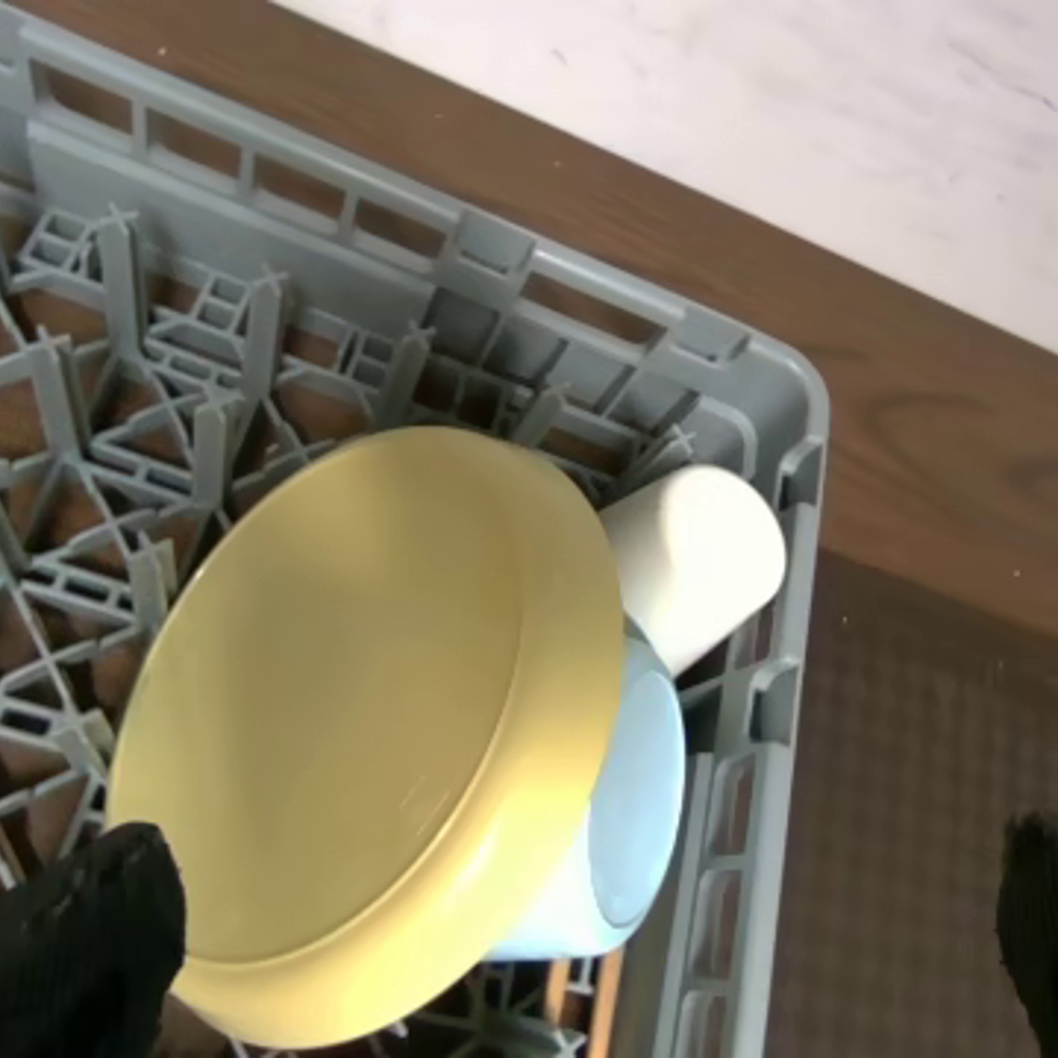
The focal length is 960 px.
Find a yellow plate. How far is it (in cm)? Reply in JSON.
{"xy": [360, 750], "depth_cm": 24.2}
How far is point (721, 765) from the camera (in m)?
0.35
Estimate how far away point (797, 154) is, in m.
0.52
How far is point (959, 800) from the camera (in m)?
0.46
